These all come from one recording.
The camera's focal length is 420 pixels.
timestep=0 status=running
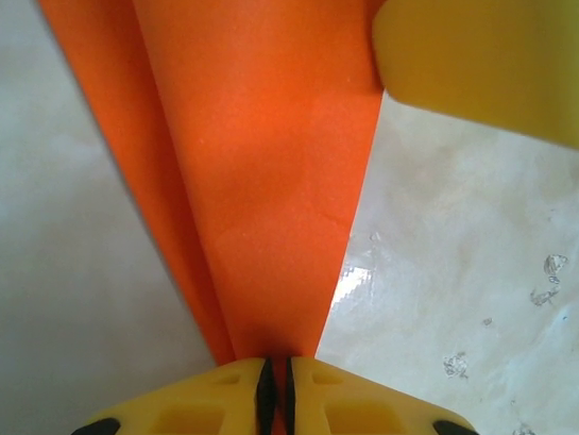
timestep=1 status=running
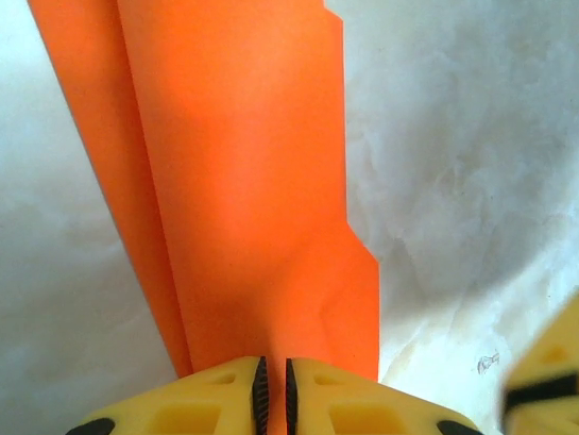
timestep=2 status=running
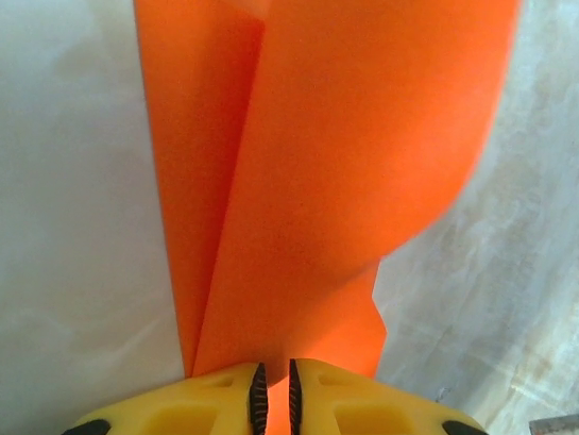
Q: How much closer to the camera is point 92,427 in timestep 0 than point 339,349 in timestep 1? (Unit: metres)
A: 0.047
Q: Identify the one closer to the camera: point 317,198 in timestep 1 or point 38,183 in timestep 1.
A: point 38,183 in timestep 1
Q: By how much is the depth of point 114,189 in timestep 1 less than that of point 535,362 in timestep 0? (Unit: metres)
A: 0.054
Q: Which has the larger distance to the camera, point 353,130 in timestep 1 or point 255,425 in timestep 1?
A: point 353,130 in timestep 1
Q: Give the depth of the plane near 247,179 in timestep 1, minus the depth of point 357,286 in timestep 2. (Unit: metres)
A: -0.020
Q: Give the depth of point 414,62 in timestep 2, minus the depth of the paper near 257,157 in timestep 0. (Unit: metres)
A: 0.022
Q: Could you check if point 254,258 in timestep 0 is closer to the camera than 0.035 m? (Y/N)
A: N
